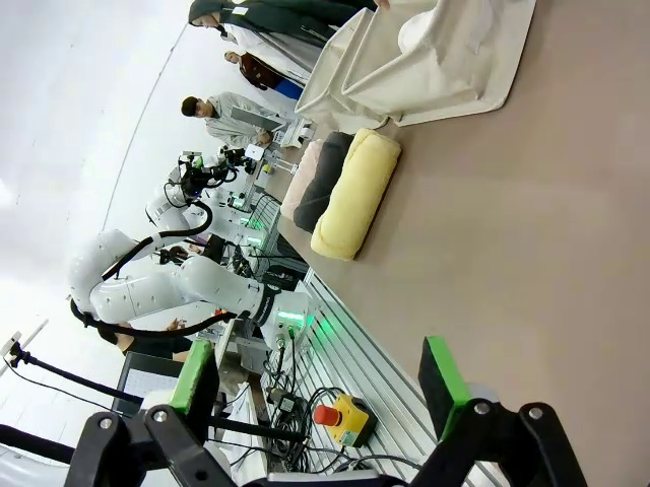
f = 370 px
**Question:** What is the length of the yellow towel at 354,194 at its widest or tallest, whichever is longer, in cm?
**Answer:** About 20.7 centimetres.

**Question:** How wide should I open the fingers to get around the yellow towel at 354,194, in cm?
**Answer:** About 7.9 centimetres.

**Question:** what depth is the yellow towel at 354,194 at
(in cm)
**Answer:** About 55.9 centimetres.

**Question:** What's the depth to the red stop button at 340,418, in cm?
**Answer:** About 62.1 centimetres.

